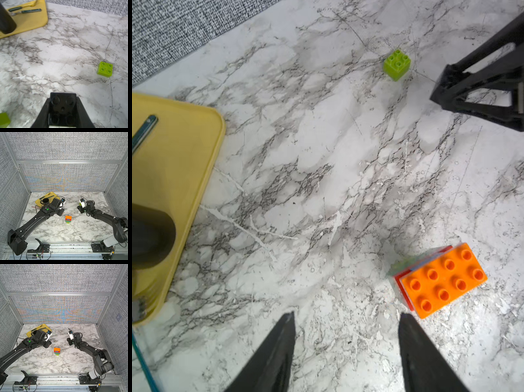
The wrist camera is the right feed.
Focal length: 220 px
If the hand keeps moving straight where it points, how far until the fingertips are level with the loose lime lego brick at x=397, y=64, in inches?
about 12.9 inches
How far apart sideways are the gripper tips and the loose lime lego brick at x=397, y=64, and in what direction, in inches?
right: 3.3 inches
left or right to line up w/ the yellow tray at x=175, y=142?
left
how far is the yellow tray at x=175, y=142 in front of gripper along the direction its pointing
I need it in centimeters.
about 26.9 centimeters
